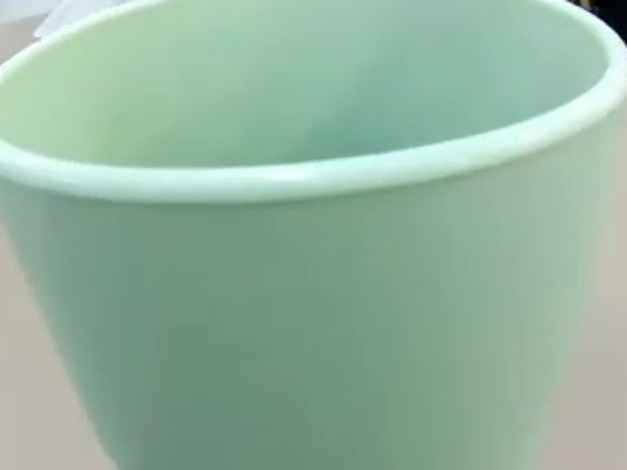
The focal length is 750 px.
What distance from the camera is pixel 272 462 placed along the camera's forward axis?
78 mm

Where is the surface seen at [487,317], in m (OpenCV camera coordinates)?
(0.017, 0.008, 0.071)

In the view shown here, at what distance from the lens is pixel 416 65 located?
0.384 ft

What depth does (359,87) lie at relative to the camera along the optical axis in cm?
12.2

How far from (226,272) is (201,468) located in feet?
0.099

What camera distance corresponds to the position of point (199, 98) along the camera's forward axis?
0.119 meters

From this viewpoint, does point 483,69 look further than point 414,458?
Yes

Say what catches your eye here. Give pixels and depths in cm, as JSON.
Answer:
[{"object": "cup", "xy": [294, 346], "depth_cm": 6.7}]

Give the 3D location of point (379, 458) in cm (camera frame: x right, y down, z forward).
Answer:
(0.7, 2.4, 7.8)

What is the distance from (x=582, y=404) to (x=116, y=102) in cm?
20.4

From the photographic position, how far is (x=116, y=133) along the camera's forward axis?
111mm

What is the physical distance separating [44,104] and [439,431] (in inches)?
2.66

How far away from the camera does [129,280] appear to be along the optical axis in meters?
0.067

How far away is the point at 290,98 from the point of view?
0.124 metres

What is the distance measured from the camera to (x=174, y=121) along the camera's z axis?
118 mm

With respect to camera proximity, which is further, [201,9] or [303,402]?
[201,9]

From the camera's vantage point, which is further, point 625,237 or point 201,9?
point 625,237

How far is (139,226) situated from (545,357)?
4.7 centimetres
